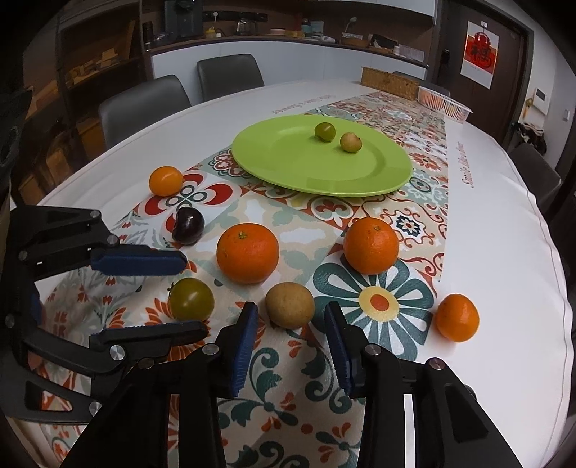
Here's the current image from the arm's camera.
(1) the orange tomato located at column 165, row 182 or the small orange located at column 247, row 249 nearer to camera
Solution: It looks like the small orange is nearer.
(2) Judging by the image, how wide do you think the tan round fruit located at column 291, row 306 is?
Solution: It measures about 2.6 cm.
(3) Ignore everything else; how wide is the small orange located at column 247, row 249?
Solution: I'd estimate 3.9 cm.
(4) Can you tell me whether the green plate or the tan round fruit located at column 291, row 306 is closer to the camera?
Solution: The tan round fruit.
